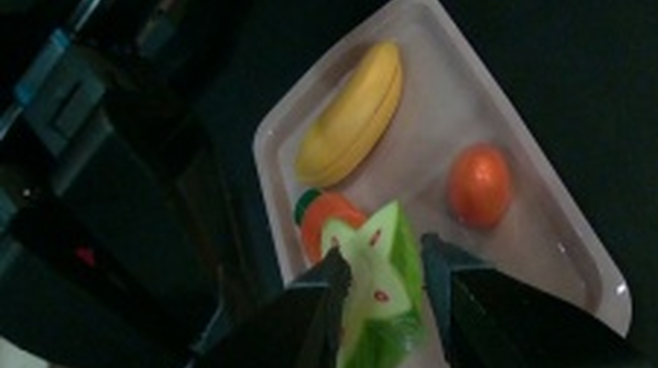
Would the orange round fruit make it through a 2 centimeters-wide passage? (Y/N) N
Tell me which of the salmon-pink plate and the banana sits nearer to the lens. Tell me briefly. the salmon-pink plate
